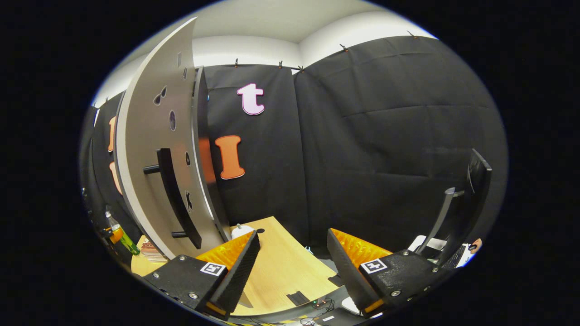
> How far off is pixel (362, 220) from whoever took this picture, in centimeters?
78.6
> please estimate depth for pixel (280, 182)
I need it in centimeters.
120.1
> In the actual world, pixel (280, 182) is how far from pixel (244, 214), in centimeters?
43.2
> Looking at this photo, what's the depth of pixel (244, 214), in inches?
41.9
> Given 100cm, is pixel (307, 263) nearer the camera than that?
Yep
